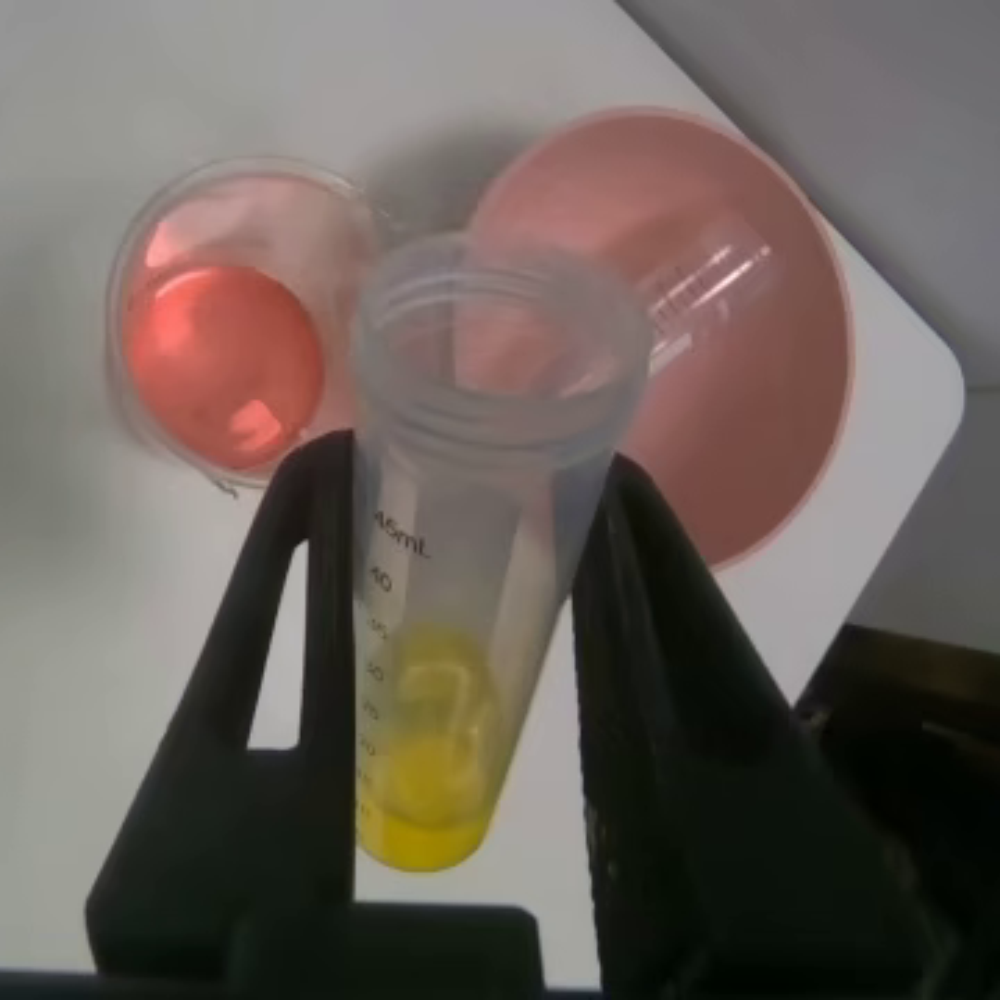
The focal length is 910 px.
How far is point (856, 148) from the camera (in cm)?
35.2
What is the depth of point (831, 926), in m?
0.06
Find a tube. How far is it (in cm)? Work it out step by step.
Position in the image: (718, 273)
Edges: (662, 225), (724, 333)
Apparent span = sqrt((724 - 662)^2 + (333 - 225)^2) = 125 px
Real span ≈ 4.6 cm
Distance from the camera = focal length * real span / apparent span = 910 * 4.6 / 125 = 33.5 cm
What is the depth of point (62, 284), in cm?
30.1
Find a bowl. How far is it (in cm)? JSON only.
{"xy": [756, 418], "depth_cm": 32.8}
